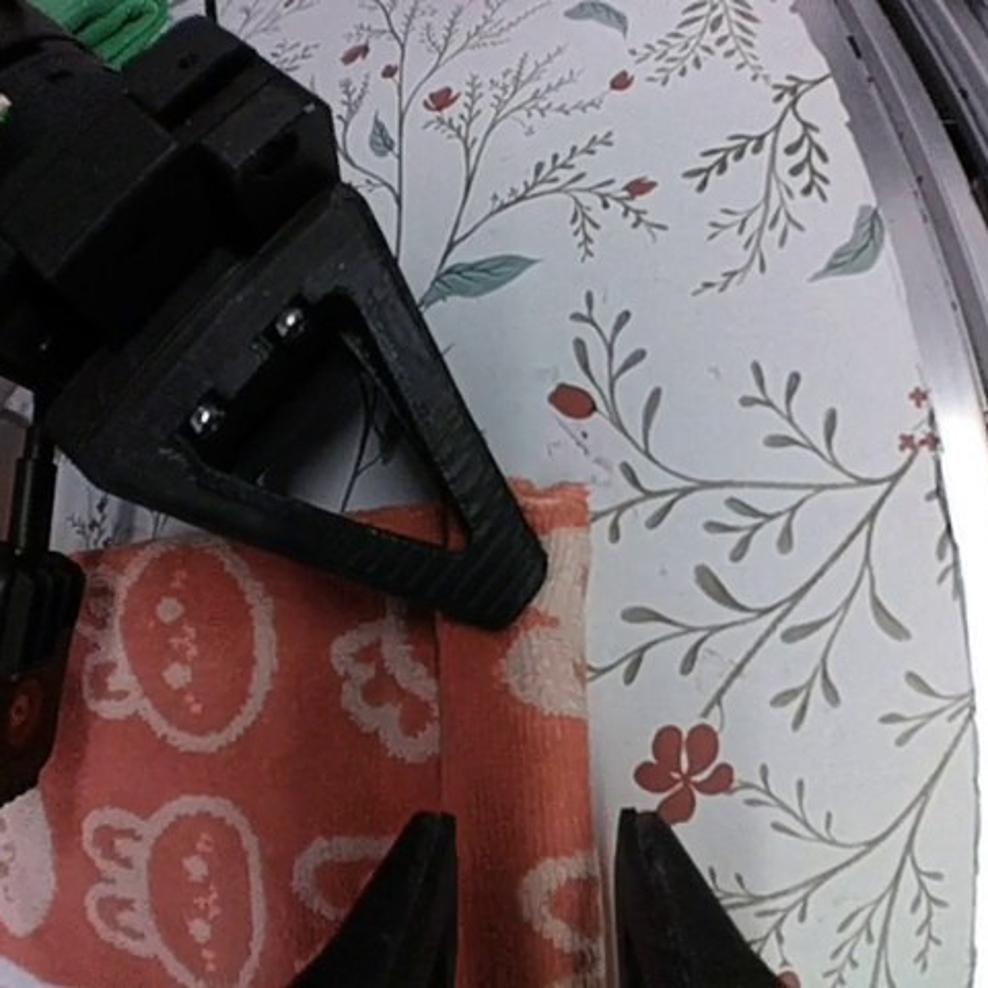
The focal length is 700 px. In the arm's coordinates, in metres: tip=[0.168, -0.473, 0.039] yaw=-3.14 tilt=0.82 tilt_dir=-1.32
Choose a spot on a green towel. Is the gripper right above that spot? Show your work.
Green towel: pixel (116, 29)
Where the gripper would land: (564, 822)
Gap right in the picture ≈ -0.228 m
Gap up in the picture ≈ 0.331 m
Picture right, in the arm's axes = (cos(yaw), sin(yaw)) = (cos(-3.14), sin(-3.14)) = (-1.000, -0.002)
Picture up, in the arm's axes = (-sin(yaw), cos(yaw)) = (0.002, -1.000)
Move = gap right × picture right + gap up × picture up = -0.228 × (-1.000, -0.002) + 0.331 × (0.002, -1.000) = (0.229, -0.331) m
Goal = tip + move = (0.168, -0.473) + (0.229, -0.331) = (0.397, -0.804) m
Distance to move = √(0.229² + (-0.331)²) = 0.402 m
Lined up (within 0.02 m)? 0.402 ≥ 0.02, so no
